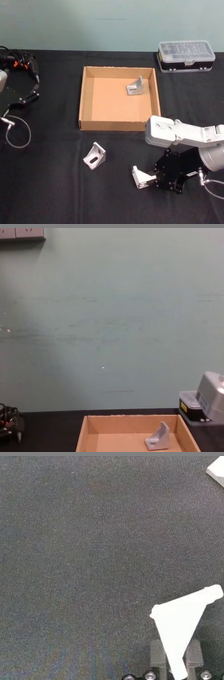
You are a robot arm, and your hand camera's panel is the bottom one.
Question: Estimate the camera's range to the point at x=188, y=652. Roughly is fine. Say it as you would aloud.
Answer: fifteen centimetres

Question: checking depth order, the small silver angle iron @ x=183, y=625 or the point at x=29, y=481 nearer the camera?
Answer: the small silver angle iron @ x=183, y=625

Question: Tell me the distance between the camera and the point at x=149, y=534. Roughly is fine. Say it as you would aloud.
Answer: twenty-one centimetres

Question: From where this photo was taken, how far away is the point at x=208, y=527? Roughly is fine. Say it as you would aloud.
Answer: twenty-one centimetres

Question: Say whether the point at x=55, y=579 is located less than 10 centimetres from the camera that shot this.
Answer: no

